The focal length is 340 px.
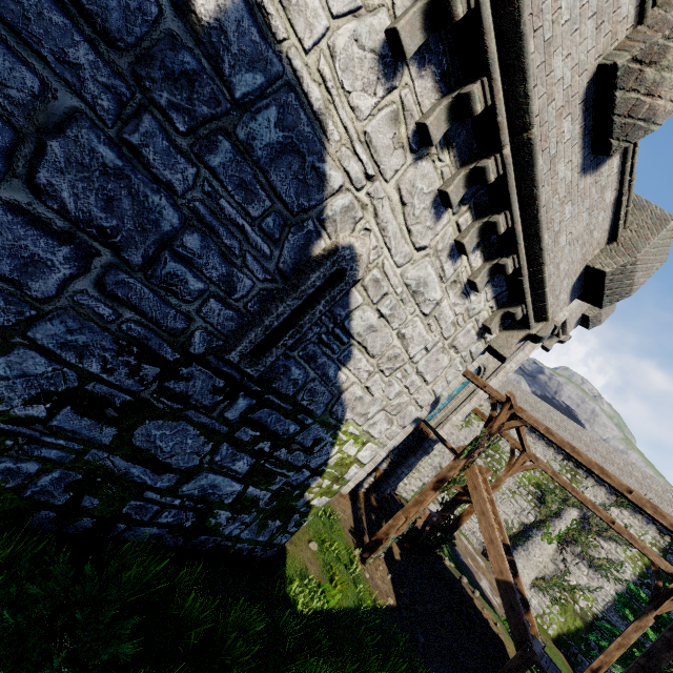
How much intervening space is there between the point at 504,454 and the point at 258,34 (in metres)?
41.7

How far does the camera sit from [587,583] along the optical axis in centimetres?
2847

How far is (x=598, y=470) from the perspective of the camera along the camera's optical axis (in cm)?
1021

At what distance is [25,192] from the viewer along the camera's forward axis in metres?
2.82

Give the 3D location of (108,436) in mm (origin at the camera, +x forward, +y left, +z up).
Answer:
(4293, 2904, -1281)

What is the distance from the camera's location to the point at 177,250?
142 inches

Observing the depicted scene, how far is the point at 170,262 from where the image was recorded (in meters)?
3.64

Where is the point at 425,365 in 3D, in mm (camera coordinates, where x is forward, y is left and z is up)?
(7066, -1866, -607)

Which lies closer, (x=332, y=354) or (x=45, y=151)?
(x=45, y=151)

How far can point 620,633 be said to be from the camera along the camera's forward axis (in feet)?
39.5

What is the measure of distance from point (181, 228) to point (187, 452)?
3319mm

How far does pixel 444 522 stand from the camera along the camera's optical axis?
15438 millimetres

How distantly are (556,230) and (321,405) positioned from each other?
209 inches

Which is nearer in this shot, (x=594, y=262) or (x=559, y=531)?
(x=594, y=262)

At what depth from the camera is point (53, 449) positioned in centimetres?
402

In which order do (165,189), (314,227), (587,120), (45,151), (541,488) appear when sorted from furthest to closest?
1. (541,488)
2. (587,120)
3. (314,227)
4. (165,189)
5. (45,151)

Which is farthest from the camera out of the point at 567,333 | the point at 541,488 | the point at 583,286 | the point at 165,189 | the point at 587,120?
the point at 541,488

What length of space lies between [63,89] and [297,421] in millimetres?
4968

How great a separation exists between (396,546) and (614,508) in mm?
27596

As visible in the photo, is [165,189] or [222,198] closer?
[165,189]

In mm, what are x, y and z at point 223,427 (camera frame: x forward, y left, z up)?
(5164, 1735, -1396)

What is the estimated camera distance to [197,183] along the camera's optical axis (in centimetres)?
339

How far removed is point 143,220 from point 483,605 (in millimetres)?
19450
